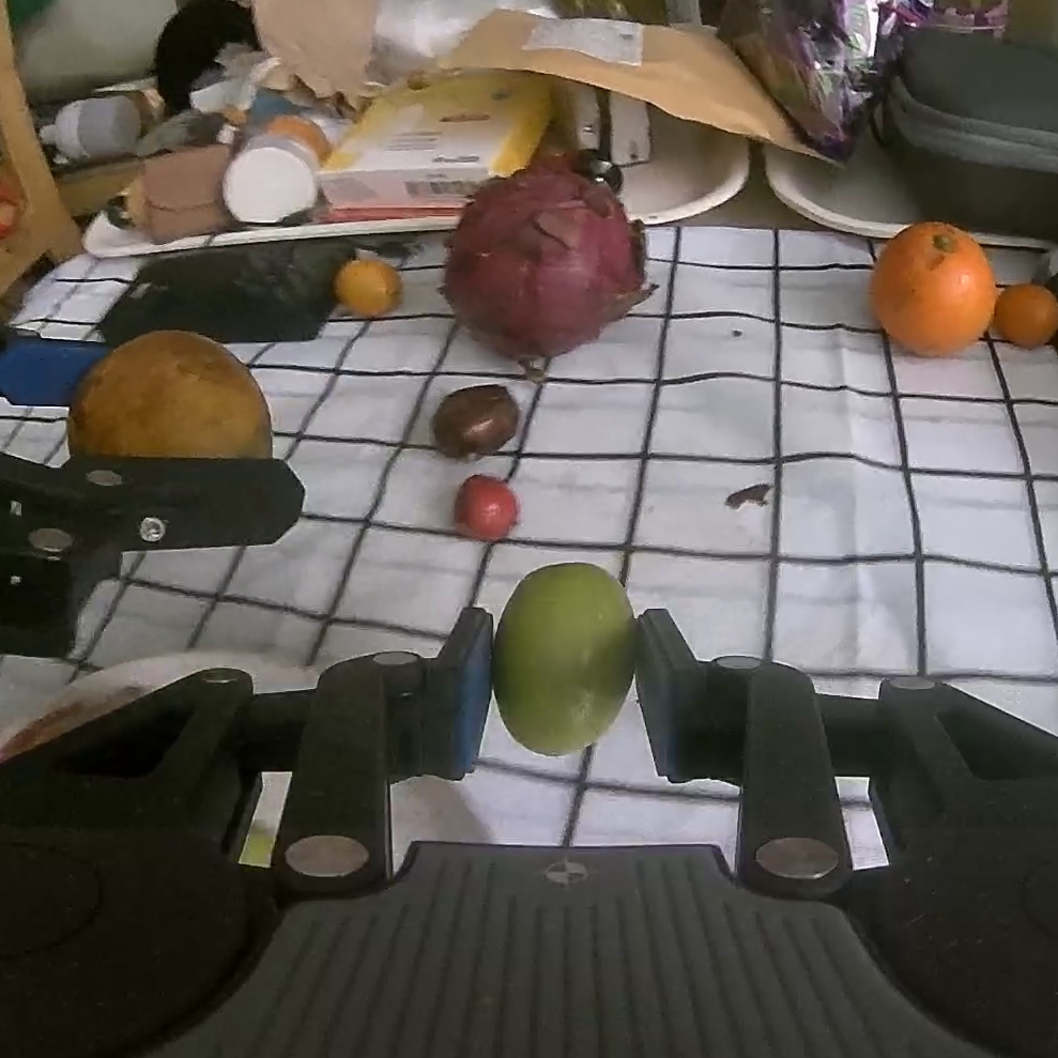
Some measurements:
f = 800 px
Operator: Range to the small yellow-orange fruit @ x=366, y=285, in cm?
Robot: 36cm.
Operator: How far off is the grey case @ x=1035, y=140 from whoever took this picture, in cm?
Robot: 28cm.
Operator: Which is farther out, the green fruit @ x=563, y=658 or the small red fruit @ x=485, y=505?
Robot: The small red fruit.
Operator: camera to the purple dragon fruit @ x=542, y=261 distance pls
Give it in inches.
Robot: 11in.
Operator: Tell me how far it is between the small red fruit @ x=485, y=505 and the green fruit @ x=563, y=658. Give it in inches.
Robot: 5in.
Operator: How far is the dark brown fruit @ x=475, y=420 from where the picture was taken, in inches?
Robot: 11in.
